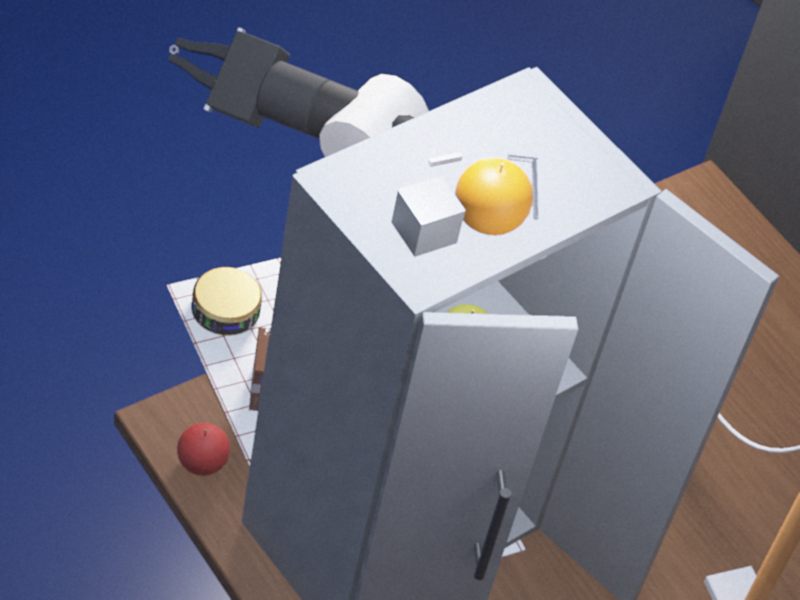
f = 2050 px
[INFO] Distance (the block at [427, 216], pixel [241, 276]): 73 cm
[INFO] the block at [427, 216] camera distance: 180 cm
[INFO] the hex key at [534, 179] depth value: 190 cm
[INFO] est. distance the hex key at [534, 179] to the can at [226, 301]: 66 cm
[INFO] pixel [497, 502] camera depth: 195 cm
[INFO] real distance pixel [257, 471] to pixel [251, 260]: 124 cm
